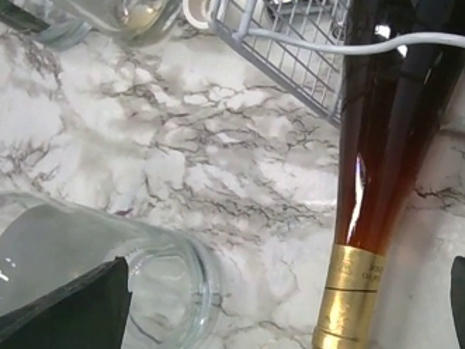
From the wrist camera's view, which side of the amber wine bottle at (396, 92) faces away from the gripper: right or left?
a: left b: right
b
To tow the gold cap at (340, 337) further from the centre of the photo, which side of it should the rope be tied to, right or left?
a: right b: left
a
